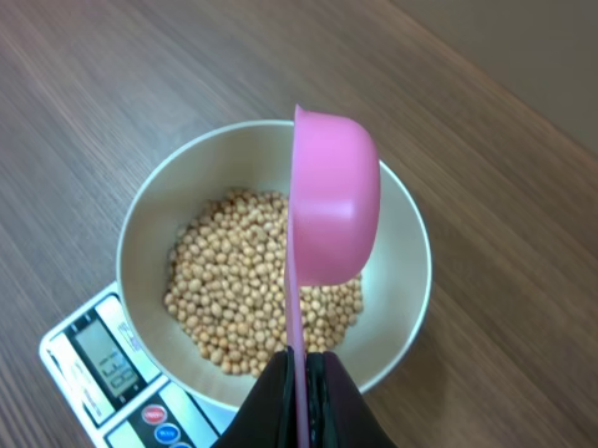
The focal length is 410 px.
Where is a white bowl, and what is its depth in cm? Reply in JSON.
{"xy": [239, 156], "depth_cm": 26.2}
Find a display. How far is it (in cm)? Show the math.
Pixel: (106, 356)
Edge pixels: (86, 327), (126, 387)
Span in the image = √((126 - 86)² + (387 - 327)²) = 72 px
True span ≈ 4.9 cm
Distance = focal length × true span / span in the image = 410 × 4.9 / 72 = 27.9 cm
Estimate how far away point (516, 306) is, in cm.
32.3
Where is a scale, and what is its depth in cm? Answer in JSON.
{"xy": [137, 412], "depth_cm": 25.0}
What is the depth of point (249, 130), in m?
0.250
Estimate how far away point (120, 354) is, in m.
0.263
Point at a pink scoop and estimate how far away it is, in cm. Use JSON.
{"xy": [333, 200], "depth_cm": 11.7}
